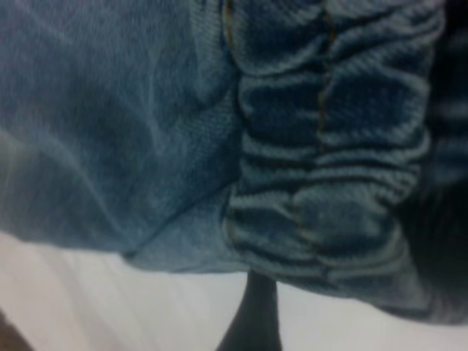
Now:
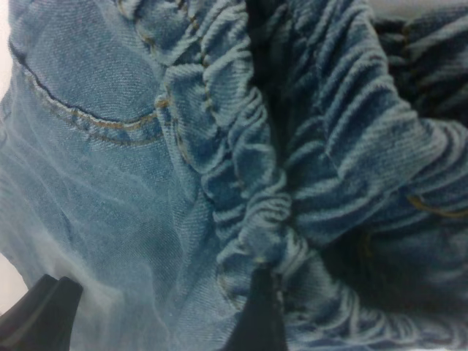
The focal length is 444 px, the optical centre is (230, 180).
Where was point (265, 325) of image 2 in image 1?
on the gripper
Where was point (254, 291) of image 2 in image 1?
on the gripper
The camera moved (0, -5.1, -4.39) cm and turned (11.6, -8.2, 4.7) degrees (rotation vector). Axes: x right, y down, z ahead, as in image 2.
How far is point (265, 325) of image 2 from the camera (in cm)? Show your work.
Match in image 1: it moves with the camera, so can't triangulate
Estimated depth ≈ 9.4 cm
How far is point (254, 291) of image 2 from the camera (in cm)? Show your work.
Match in image 1: it moves with the camera, so can't triangulate
Estimated depth ≈ 11.1 cm
